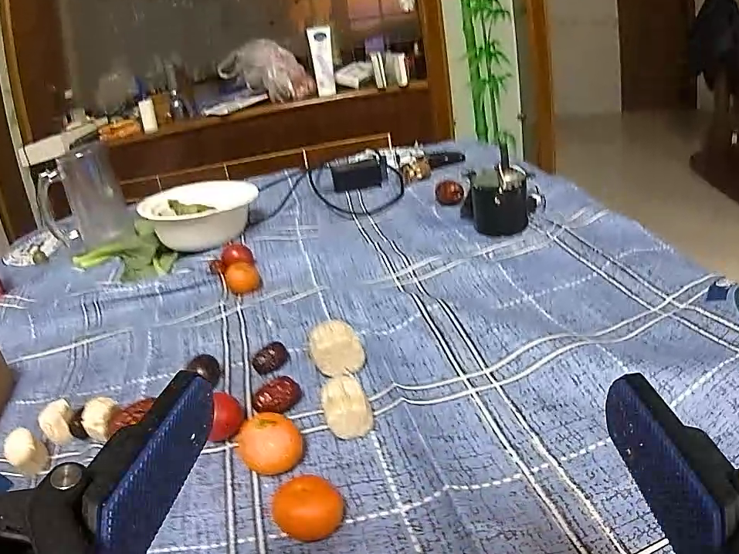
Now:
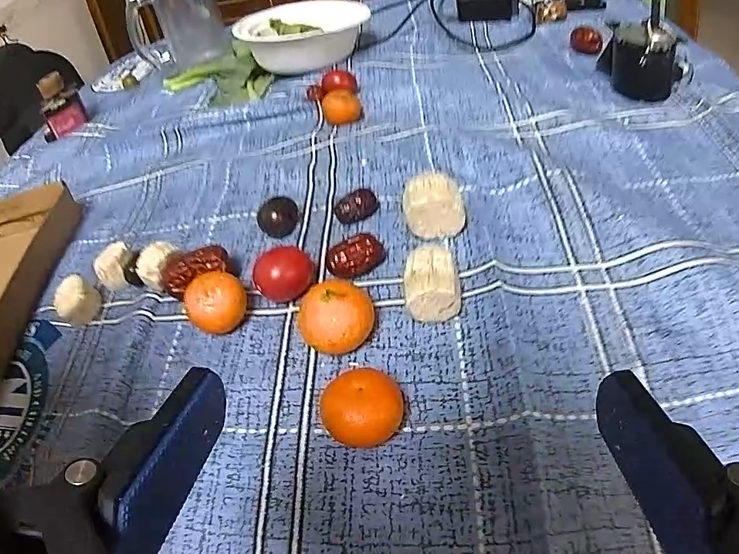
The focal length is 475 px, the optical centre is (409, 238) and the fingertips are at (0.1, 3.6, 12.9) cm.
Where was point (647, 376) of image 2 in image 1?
[542, 442]
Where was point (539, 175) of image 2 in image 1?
[421, 312]
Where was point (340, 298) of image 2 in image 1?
[273, 425]
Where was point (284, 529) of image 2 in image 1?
out of view
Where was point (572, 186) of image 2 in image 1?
[451, 315]
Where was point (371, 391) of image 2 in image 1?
[312, 489]
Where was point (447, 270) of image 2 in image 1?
[358, 393]
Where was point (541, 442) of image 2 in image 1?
[464, 506]
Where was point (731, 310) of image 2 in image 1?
[603, 376]
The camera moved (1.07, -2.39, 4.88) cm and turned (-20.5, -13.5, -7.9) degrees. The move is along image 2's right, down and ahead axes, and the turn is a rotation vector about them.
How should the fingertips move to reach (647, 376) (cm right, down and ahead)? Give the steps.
Match in image 1: (542, 442)
Lens distortion: too large to triangulate
Depth by eye ≈ 18.8 cm
Right of the camera ≈ 10.7 cm
Down from the camera ≈ 6.3 cm
Offset = (right, down, depth) − fingertips = (10.7, 6.3, 18.8) − (0.1, 3.6, 12.9) = (10.6, 2.7, 5.9) cm
Would closing now pinch that exact spot? no
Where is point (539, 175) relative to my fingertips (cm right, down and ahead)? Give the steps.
Match in image 1: (421, 312)
Lens distortion: too large to triangulate
Depth by eye ≈ 28.9 cm
Right of the camera ≈ 8.1 cm
Down from the camera ≈ -3.9 cm
Offset = (right, down, depth) − fingertips = (8.1, -3.9, 28.9) − (0.1, 3.6, 12.9) = (8.0, -7.5, 16.0) cm
Would closing now pinch that exact spot? no
